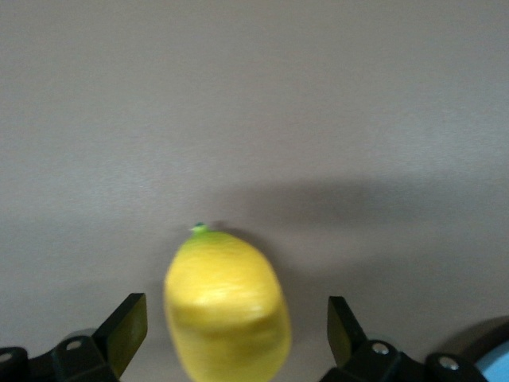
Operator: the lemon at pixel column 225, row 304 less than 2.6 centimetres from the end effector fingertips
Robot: Yes.
